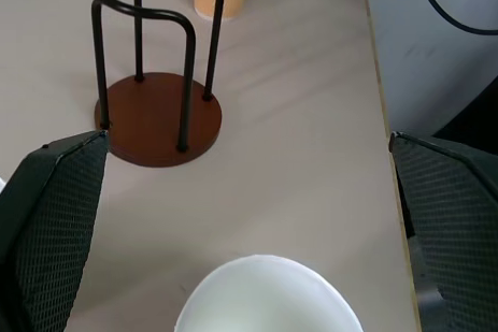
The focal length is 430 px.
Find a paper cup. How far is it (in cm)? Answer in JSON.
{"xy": [264, 312], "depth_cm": 19.4}
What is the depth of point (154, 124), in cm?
32.2
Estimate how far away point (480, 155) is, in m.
0.078
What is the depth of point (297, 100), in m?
0.366
